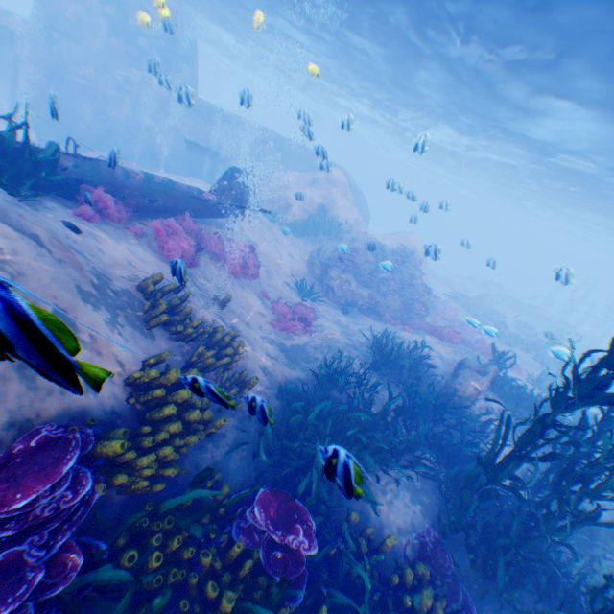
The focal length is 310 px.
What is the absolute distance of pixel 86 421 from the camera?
12.7ft

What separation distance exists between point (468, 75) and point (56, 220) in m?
19.8

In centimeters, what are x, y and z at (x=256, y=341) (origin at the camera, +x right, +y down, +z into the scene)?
(-154, 104, 936)

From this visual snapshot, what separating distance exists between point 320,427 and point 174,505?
3.85 metres

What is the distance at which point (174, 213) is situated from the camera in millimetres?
9875

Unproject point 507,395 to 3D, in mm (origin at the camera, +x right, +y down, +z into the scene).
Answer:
(7213, 3200, 11070)

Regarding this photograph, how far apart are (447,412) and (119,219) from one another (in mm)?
10828

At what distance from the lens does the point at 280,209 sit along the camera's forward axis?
67.1ft

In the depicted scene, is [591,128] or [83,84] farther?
[83,84]

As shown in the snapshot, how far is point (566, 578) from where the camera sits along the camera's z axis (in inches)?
239

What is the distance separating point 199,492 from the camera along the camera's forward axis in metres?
3.81

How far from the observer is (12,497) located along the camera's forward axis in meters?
2.65

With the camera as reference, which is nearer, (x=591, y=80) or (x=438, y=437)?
(x=438, y=437)

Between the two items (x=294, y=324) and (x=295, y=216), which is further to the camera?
(x=295, y=216)

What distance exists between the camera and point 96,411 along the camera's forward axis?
4176 mm

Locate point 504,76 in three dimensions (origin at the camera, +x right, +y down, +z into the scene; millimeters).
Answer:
(9457, -11068, 14727)

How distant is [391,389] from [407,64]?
19.2m

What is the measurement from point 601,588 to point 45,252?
344 inches

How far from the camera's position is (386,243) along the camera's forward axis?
70.8 ft

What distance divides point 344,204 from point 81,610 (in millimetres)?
23154

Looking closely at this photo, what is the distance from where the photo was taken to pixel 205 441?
5.64 meters

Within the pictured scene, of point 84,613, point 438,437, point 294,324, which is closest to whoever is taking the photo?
point 84,613

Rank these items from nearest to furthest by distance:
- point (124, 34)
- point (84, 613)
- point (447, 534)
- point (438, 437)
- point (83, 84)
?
point (84, 613)
point (447, 534)
point (438, 437)
point (83, 84)
point (124, 34)
